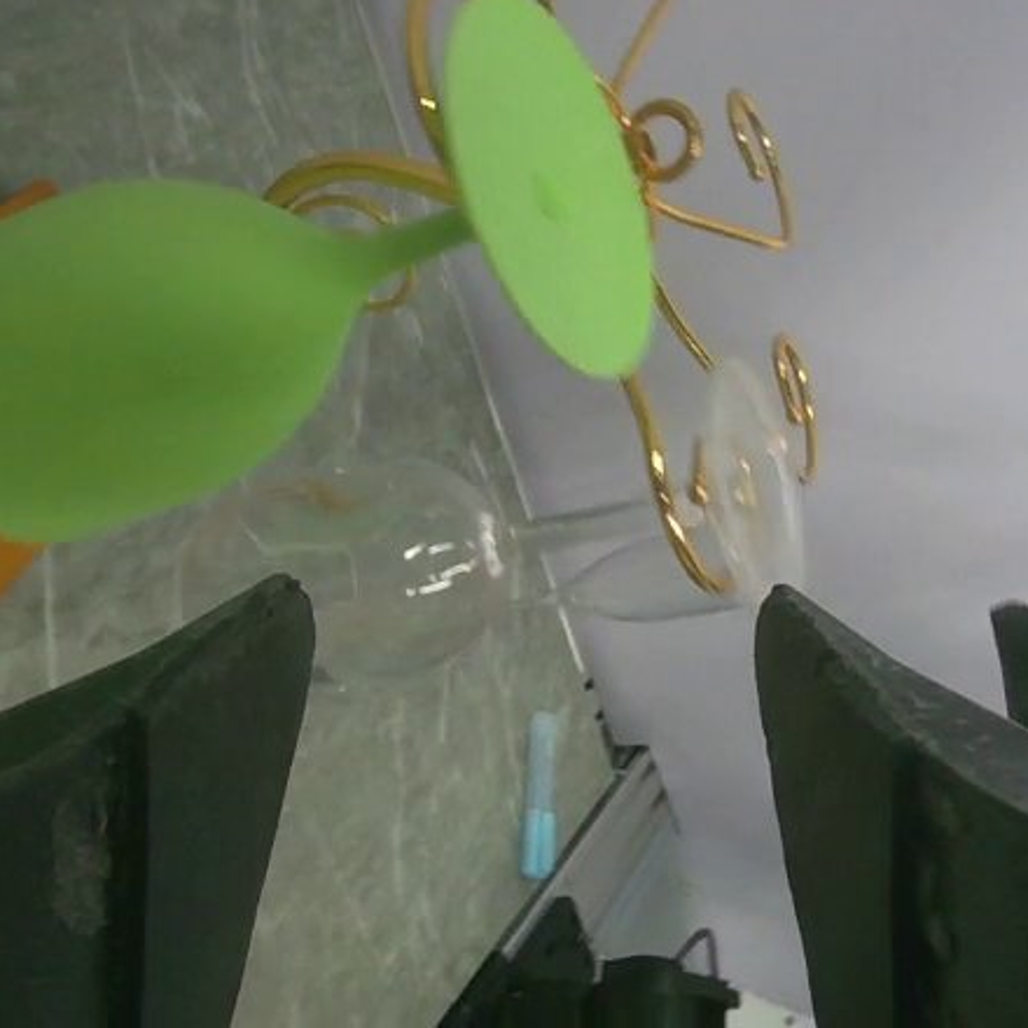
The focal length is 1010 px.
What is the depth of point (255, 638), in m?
0.121
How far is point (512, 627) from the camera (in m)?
0.762
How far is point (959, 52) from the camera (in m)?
0.646
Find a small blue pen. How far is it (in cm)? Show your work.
Location: (543, 730)
Opposite edges: (539, 713), (539, 879)
Apparent size = 879 - 713 = 166 px
Actual size ≈ 11.6 cm
Depth = focal length × actual size / apparent size = 1010 × 11.6 / 166 = 70.6 cm
